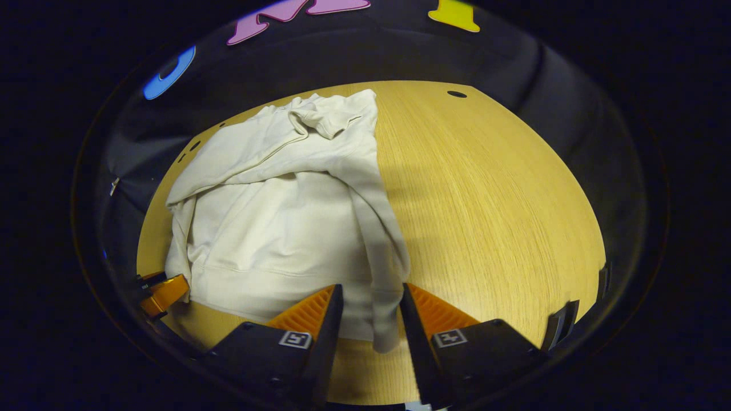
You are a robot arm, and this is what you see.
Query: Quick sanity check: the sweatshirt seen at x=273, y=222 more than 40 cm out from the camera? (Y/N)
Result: N.
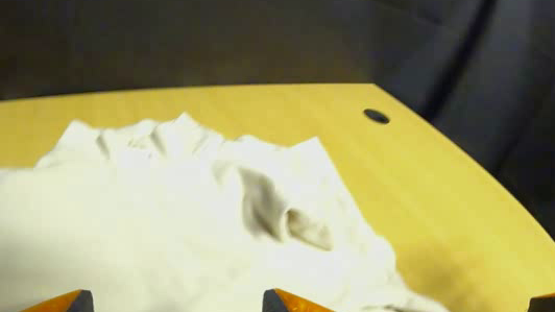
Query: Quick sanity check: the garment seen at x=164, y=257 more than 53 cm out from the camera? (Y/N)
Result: N.
